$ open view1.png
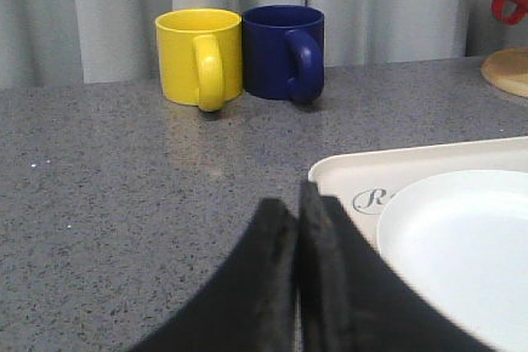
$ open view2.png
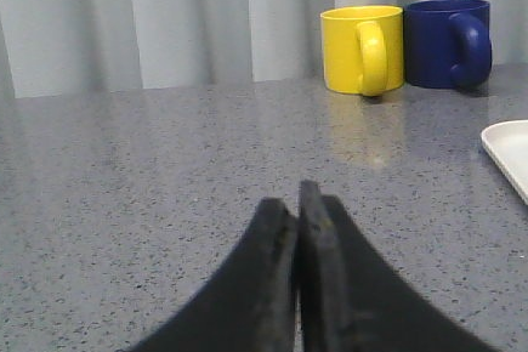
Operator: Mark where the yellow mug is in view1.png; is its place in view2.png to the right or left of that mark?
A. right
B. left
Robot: A
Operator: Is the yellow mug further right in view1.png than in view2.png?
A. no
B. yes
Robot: A
